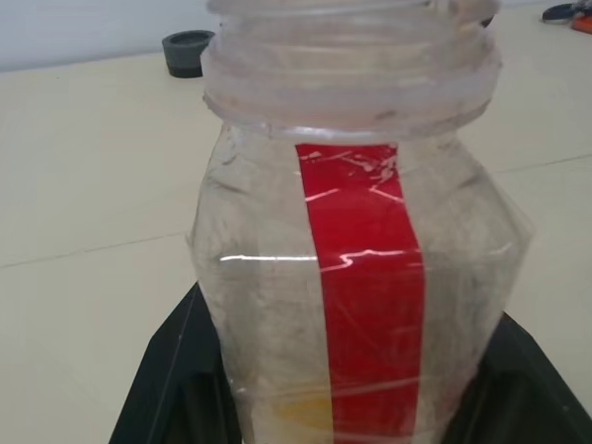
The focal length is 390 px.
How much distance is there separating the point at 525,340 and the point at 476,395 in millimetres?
15

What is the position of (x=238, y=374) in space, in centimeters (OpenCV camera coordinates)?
(-0.9, 2.5, 6.4)

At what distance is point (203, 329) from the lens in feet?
0.217

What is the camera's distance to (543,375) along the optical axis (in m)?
0.064

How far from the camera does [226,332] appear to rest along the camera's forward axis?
0.206ft

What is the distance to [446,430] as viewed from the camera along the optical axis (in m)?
0.068

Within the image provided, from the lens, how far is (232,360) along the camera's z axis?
6.3cm

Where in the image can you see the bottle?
[361,280]

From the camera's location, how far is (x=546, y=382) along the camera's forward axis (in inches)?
2.47

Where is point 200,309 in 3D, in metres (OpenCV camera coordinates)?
(-0.017, 0.016, 0.070)

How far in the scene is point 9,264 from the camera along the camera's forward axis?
238 mm

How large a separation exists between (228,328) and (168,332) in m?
0.013

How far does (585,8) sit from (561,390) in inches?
26.19

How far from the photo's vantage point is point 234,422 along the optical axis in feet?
0.220
